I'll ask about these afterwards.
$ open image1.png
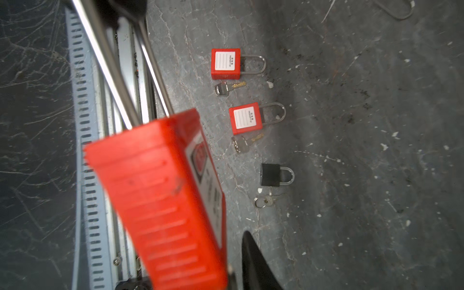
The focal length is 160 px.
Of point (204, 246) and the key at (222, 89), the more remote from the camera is the key at (222, 89).
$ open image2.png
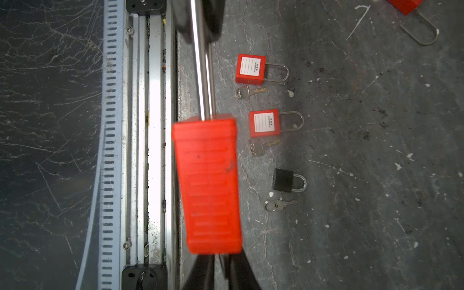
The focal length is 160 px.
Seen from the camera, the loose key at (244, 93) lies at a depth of 27.8cm.
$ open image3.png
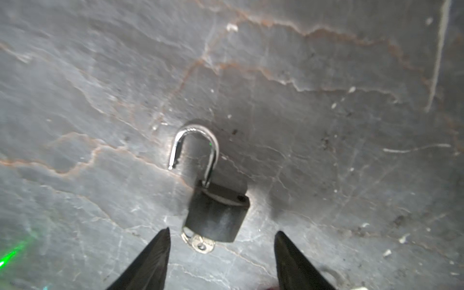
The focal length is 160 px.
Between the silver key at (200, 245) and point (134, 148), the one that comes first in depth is point (134, 148).
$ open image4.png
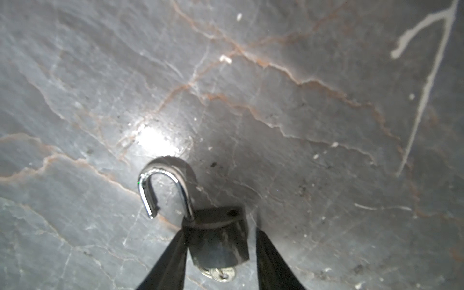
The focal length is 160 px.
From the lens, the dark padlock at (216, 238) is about 7.7cm away.
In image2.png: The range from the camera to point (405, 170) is 25.5cm.
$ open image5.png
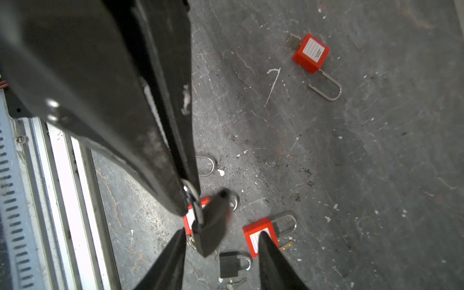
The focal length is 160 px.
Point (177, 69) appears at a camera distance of 5.9cm.
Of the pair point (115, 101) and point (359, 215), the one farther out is point (359, 215).
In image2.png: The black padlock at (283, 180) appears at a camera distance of 25.5cm.
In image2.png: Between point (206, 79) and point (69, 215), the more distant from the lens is point (69, 215).
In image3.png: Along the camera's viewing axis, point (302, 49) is 7.4cm out.
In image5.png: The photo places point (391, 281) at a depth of 28.4cm.
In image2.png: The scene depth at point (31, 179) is 28.8cm.
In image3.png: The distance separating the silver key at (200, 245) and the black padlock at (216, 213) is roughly 4.3cm.
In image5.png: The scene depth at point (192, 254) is 26.0cm.
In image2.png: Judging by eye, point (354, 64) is 27.2cm from the camera.
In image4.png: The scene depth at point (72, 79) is 6.9cm.
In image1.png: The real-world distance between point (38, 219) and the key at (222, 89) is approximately 36.3cm.
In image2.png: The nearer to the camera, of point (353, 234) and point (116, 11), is point (353, 234).
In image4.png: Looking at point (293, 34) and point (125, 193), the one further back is point (125, 193).
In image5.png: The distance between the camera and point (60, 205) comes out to 25.1cm.
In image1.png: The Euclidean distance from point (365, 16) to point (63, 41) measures 50.9cm.
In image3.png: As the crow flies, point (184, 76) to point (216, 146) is 3.7cm.
